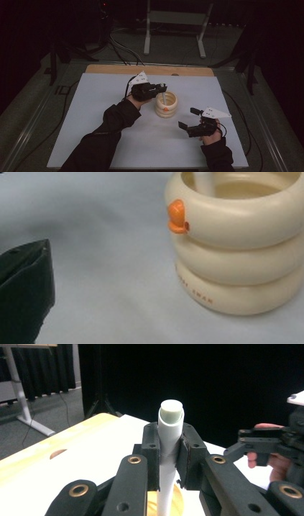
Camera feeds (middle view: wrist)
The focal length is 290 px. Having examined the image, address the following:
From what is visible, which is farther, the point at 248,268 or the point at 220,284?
the point at 220,284

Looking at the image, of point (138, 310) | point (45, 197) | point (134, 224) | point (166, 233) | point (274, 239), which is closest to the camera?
point (274, 239)

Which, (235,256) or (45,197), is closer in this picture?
(235,256)

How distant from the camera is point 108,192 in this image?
0.403 m

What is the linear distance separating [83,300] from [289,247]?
0.577 ft

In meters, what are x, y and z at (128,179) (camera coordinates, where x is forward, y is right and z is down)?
(0.422, -0.034, -0.119)

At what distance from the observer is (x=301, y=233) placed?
0.177 meters

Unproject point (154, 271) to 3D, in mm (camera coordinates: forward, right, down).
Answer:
(272, 2, 12)

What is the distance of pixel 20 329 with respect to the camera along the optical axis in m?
0.075

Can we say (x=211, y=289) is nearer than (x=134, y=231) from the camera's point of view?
Yes

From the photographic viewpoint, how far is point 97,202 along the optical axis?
385mm

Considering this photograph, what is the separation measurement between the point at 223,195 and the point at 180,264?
0.073 metres

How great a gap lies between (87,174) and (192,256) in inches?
12.94

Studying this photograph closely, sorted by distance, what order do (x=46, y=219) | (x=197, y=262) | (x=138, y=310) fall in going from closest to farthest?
(x=197, y=262) < (x=138, y=310) < (x=46, y=219)

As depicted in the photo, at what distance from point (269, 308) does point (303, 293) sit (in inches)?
1.63

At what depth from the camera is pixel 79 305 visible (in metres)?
0.258

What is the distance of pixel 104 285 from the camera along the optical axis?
0.885ft

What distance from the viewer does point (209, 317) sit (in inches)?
8.82

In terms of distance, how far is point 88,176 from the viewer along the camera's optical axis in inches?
17.90

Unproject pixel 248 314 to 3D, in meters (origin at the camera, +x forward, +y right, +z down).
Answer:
(0.209, 0.070, 0.041)

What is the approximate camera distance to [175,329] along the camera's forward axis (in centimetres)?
22.2

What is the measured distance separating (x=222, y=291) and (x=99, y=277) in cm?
12.7

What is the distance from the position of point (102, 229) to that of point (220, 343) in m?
0.194
